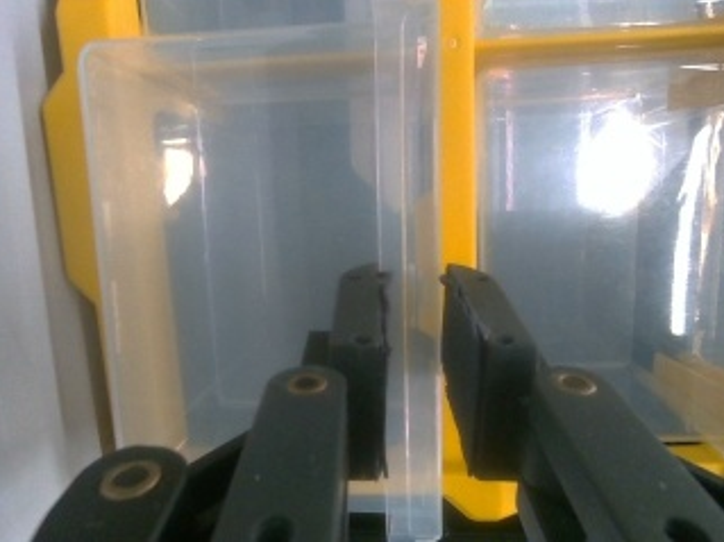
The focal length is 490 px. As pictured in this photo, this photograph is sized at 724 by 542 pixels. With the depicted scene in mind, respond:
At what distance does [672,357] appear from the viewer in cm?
17.2

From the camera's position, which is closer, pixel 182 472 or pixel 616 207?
pixel 182 472

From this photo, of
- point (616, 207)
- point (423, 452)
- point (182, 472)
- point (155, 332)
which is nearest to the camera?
point (182, 472)

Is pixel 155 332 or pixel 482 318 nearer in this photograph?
pixel 482 318

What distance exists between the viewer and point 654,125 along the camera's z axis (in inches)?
6.55

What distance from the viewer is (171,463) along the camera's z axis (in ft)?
0.198

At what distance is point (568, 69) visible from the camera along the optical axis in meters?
0.137

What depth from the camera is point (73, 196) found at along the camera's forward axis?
0.138 m

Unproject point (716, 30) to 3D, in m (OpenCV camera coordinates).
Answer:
(0.093, -0.063, 0.127)

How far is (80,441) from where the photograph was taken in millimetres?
148

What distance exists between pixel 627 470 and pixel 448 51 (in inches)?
4.35

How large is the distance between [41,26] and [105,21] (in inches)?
0.89

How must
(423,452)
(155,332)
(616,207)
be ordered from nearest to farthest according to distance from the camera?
(423,452) → (155,332) → (616,207)

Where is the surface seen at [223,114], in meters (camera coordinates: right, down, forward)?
(-0.031, -0.035, 0.111)

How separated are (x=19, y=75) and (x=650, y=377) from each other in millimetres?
222

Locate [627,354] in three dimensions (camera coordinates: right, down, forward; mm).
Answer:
(101, 32, 186)

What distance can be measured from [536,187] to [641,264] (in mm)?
47

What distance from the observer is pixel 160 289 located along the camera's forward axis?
0.386 ft

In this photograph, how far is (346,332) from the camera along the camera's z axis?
7.7cm

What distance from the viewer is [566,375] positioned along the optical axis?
7.2 cm
